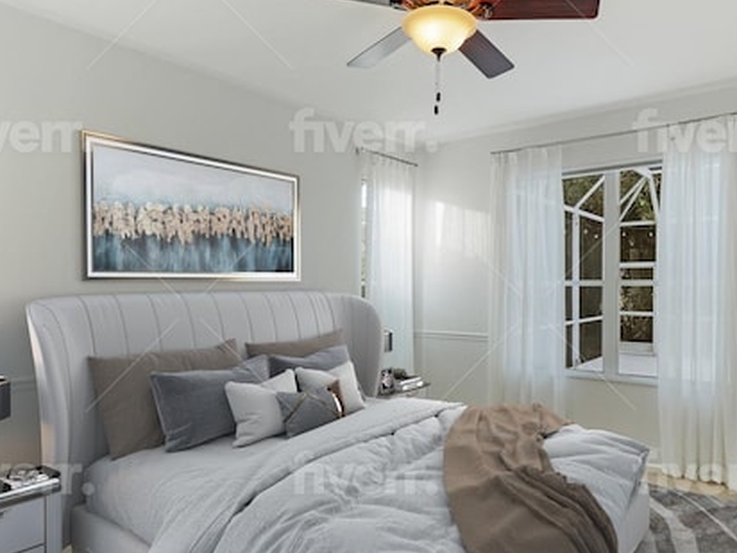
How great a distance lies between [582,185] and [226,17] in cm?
300

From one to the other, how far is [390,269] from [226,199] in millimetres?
1719

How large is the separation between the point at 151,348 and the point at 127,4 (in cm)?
170

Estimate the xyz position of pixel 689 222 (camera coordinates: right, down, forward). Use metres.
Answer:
(2.24, -0.38, 3.63)

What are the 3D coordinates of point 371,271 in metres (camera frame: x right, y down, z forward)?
(0.04, -0.04, 4.71)

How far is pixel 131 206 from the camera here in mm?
3225

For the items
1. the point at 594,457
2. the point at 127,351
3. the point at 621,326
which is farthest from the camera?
the point at 621,326

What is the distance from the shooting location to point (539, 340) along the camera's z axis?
442 centimetres

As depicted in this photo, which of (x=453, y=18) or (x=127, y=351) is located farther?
(x=127, y=351)

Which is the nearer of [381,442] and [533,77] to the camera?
[381,442]

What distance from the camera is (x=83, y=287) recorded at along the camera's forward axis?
10.1 feet

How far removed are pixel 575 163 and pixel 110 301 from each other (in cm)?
347

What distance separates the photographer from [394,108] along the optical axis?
13.7 feet

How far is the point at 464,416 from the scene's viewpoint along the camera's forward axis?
281cm

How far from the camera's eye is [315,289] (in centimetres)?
428

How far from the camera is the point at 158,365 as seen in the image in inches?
110

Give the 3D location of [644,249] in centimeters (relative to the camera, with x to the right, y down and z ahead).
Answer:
(215, -21, 406)

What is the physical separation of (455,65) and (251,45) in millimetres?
1208

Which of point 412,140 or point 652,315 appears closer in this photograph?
point 652,315

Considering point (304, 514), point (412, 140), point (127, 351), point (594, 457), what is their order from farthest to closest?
point (412, 140)
point (127, 351)
point (594, 457)
point (304, 514)

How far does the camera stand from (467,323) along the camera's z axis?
16.4 feet

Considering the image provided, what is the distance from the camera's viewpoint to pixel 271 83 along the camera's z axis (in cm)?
375

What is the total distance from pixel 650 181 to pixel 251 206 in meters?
2.96
